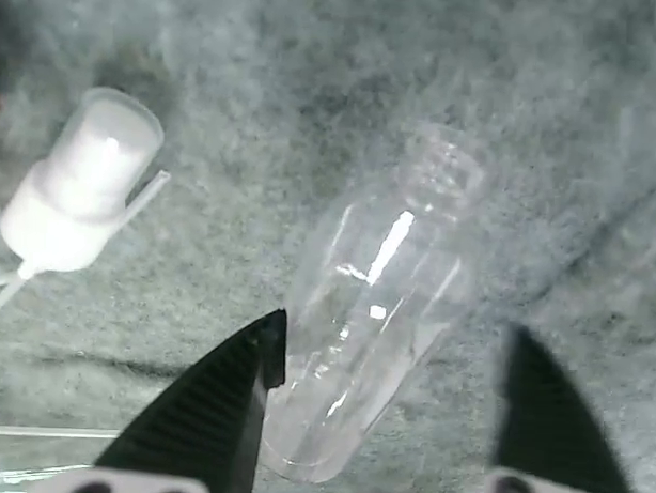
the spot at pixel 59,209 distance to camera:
0.112 meters
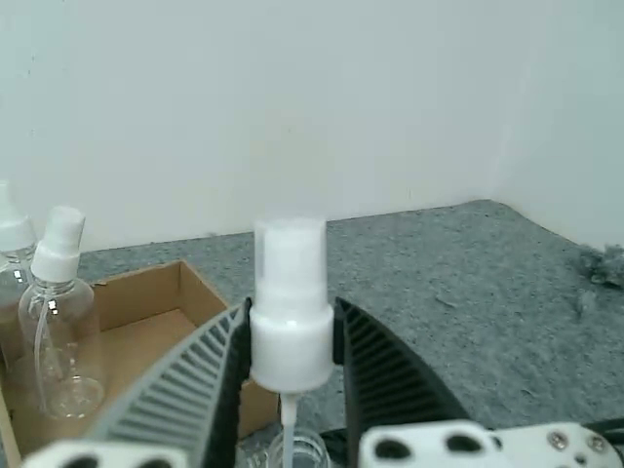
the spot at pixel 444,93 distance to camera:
0.652 meters
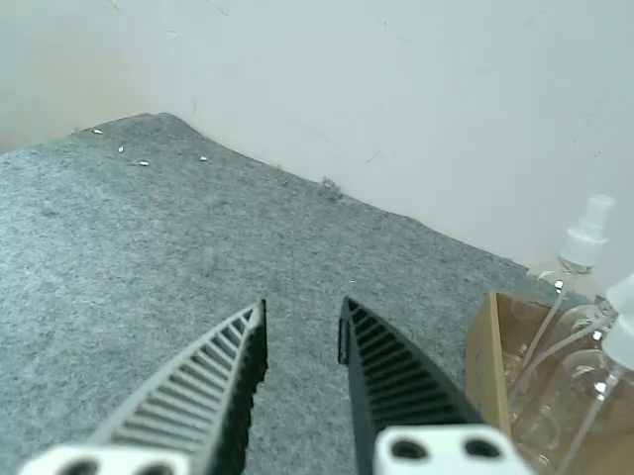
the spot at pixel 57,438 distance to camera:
0.211 meters
